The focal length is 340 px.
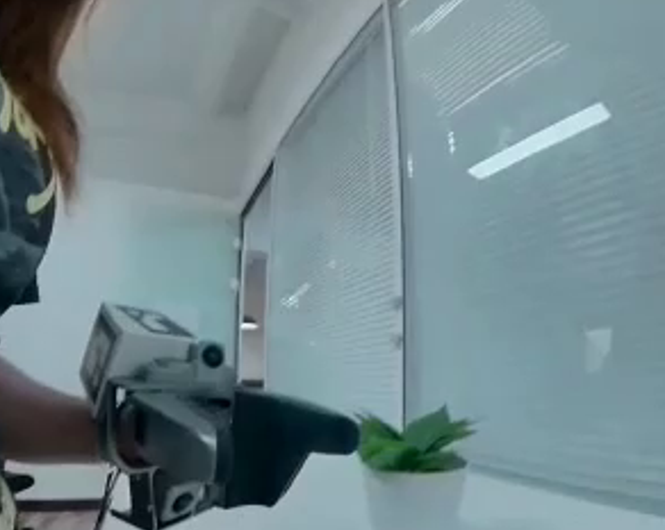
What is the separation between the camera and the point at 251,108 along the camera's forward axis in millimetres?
3231

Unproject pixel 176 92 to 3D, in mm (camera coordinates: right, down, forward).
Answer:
(-1363, -1613, 3010)

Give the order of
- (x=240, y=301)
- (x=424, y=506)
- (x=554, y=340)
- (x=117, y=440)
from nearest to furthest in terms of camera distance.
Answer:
(x=117, y=440) < (x=424, y=506) < (x=554, y=340) < (x=240, y=301)

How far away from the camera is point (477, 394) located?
0.596m

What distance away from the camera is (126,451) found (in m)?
0.174

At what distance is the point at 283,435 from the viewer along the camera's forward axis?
0.210 metres

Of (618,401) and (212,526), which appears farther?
(618,401)

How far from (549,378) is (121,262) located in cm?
286.2

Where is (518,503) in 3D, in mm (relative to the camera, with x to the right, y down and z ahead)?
(269, 320, 363)

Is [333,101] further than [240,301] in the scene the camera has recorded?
No

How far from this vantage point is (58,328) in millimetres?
2188

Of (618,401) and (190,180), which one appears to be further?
(190,180)

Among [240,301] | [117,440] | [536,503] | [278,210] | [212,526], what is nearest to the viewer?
[117,440]

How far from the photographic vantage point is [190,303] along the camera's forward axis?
2.576m

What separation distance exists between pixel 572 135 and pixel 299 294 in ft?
3.725

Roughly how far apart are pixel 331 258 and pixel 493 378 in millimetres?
781

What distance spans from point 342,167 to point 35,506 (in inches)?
124.88

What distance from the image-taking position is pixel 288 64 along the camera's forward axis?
226.8cm

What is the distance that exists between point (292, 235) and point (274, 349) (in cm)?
55.5

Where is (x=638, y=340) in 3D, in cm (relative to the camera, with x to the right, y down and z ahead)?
(43.1, 7.4, 38.0)

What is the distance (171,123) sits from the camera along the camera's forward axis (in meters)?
3.117

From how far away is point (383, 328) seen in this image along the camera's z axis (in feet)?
2.927

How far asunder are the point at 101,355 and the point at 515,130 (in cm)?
76.0
